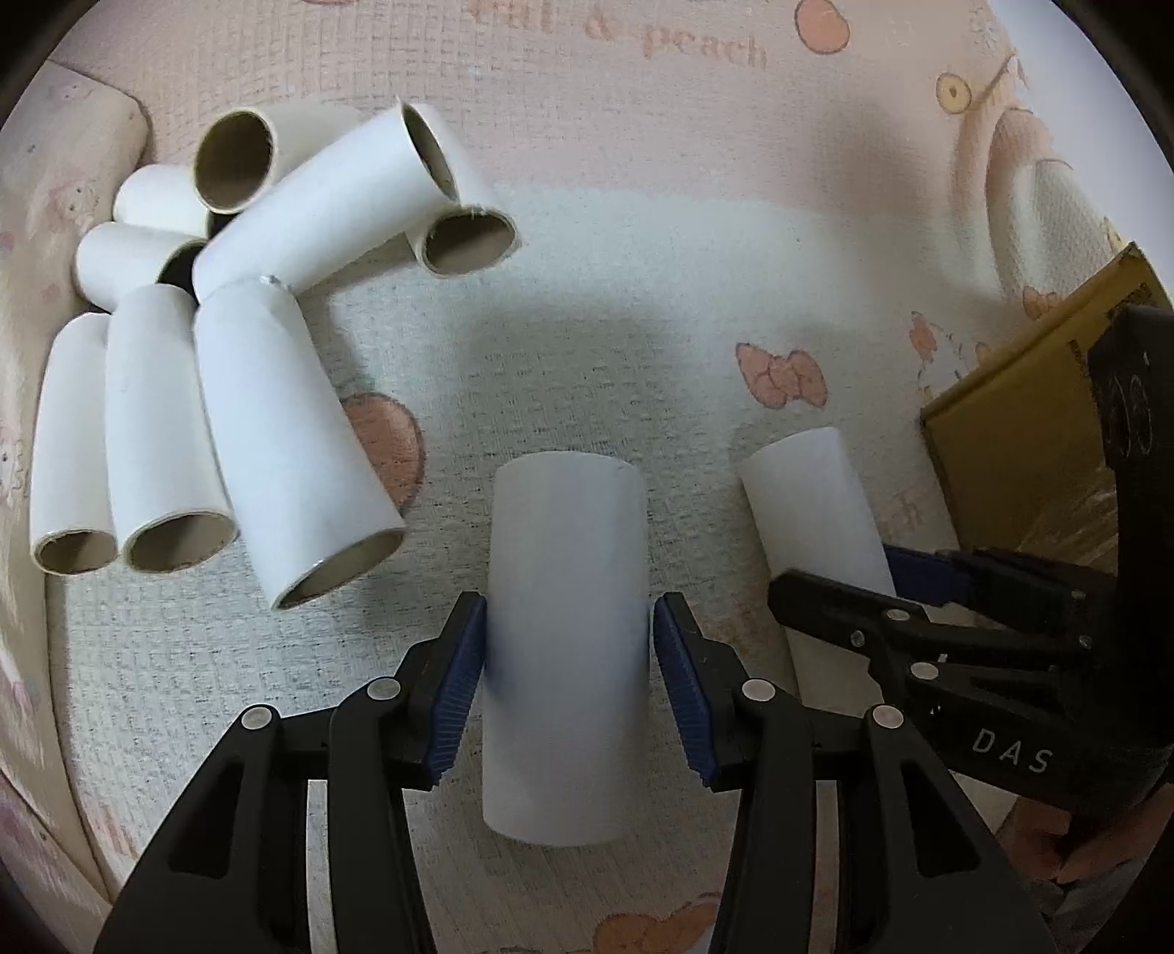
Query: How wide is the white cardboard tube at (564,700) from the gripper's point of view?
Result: Roughly 4 centimeters
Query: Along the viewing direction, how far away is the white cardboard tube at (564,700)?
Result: Roughly 10 centimeters
